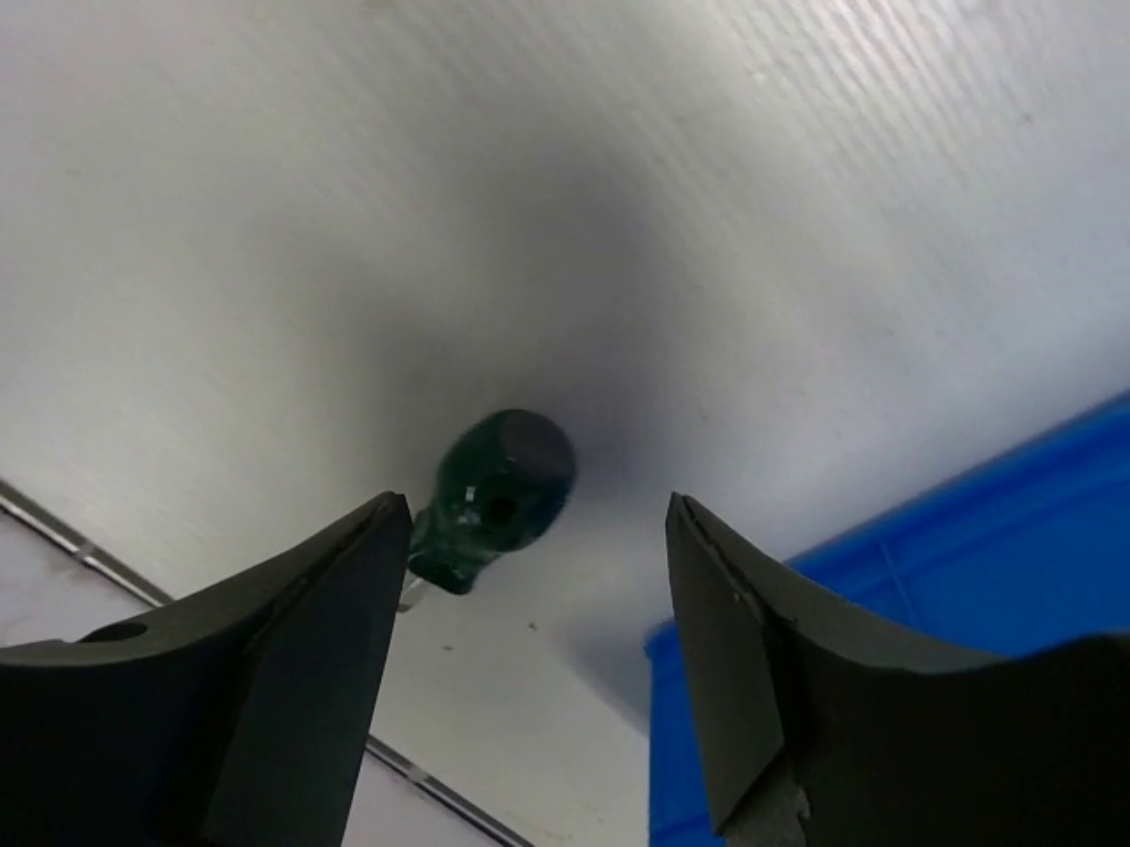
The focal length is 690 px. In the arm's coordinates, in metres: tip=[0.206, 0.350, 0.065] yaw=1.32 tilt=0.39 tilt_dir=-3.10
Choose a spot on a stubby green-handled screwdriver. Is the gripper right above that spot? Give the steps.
Stubby green-handled screwdriver: pixel (500, 494)
Spot straight below the gripper: (556, 435)
Offset right in the picture ≈ -0.013 m
Offset up in the picture ≈ -0.011 m
Picture right, in the arm's axes = (cos(yaw), sin(yaw)) = (cos(1.32), sin(1.32)) = (0.248, 0.969)
Picture up, in the arm's axes = (-sin(yaw), cos(yaw)) = (-0.969, 0.248)
Move = offset right × picture right + offset up × picture up = -0.013 × (0.248, 0.969) + (-0.011) × (-0.969, 0.248) = (0.007, -0.015) m
Goal = tip + move = (0.206, 0.350) + (0.007, -0.015) = (0.213, 0.335) m
Length of the move = √(0.007² + (-0.015)²) = 0.017 m
Lined up (within 0.02 m)? 0.017 < 0.02, so yes
